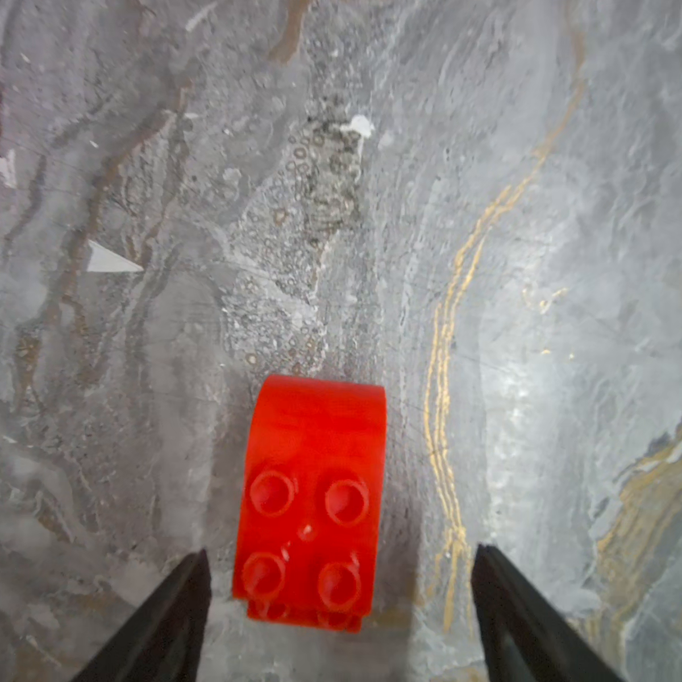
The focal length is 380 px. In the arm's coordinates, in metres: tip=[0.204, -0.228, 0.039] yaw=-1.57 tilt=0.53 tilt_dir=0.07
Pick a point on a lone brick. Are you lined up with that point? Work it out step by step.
Lone brick: pixel (313, 501)
Going straight down, the gripper lands at: (342, 565)
Offset right in the picture ≈ -0.006 m
Offset up in the picture ≈ 0.018 m
Picture right, in the arm's axes = (cos(yaw), sin(yaw)) = (cos(-1.57), sin(-1.57)) = (0.001, -1.000)
Picture up, in the arm's axes = (-sin(yaw), cos(yaw)) = (1.000, 0.001)
Move = offset right · picture right + offset up · picture up = -0.006 · (0.001, -1.000) + 0.018 · (1.000, 0.001) = (0.018, 0.006) m
Target = tip + move = (0.204, -0.228) + (0.018, 0.006) = (0.222, -0.222) m
Distance to move = √(0.018² + 0.006²) = 0.019 m
Lined up (within 0.02 m)? 0.019 < 0.02, so yes
